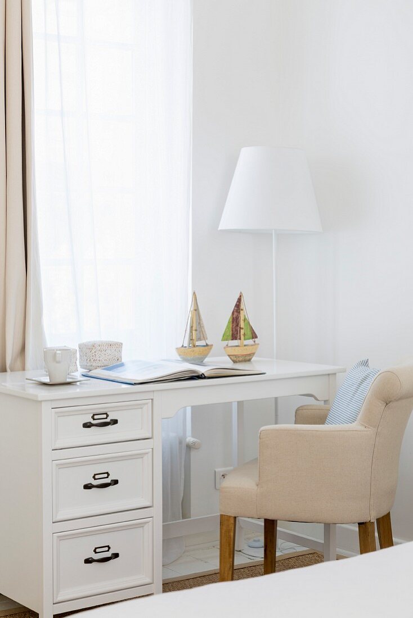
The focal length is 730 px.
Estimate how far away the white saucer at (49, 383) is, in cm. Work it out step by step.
Opposite edges: (30, 381), (88, 379)
Physical size ≈ 16.5 cm
Size in the image = √((88 − 30)² + (381 − 379)²) = 58 px
Depth = focal length × physical size / size in the image = 730 × 16.5 / 58 = 207.7 cm
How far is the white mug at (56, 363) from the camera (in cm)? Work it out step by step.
Opposite edges: (58, 347), (57, 383)
Physical size ≈ 10.2 cm
Size in the image = √((58 − 57)² + (383 − 347)²) = 36 px
Depth = focal length × physical size / size in the image = 730 × 10.2 / 36 = 206.8 cm
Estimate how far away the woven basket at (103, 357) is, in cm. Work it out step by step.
Opposite edges: (78, 355), (122, 355)
Physical size ≈ 14.0 cm
Size in the image = 122 − 78 = 44 px
Depth = focal length × physical size / size in the image = 730 × 14.0 / 44 = 232.3 cm
